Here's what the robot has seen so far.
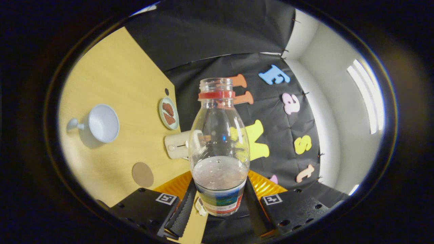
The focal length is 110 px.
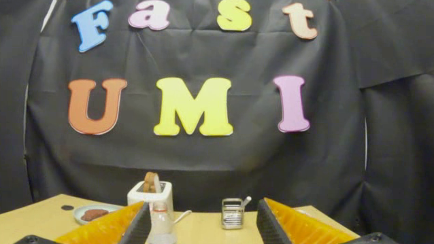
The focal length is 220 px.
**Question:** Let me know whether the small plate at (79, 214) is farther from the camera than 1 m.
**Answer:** No.

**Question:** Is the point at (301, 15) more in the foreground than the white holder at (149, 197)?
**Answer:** No.

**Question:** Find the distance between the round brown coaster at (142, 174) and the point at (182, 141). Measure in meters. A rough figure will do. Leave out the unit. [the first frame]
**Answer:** 0.25

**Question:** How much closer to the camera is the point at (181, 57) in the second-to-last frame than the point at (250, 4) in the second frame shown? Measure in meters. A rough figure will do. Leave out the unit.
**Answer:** 0.39

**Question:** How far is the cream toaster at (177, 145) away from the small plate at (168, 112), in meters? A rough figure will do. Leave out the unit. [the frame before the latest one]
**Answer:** 0.27

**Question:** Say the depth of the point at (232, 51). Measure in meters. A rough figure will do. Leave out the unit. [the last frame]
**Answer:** 1.08

